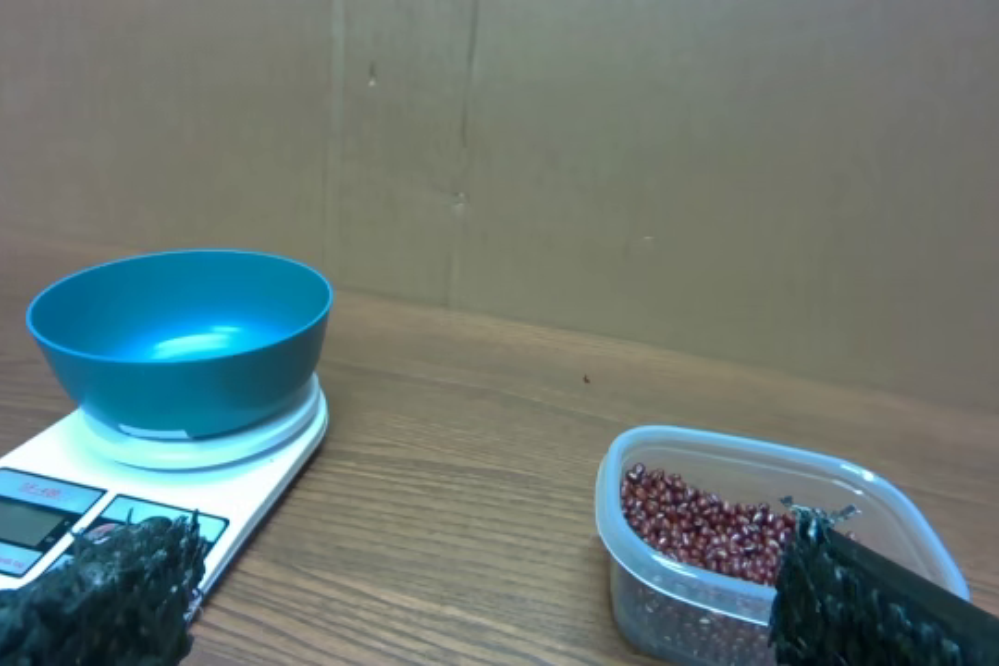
Operator question: is the blue bowl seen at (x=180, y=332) to the gripper's left in this view? Answer: Yes.
From the tips of the fingers, how far forward along the approach axis is the white scale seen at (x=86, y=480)? Answer: 189mm.
Figure out whether the white scale lies left or right of the hand. Answer: Left.
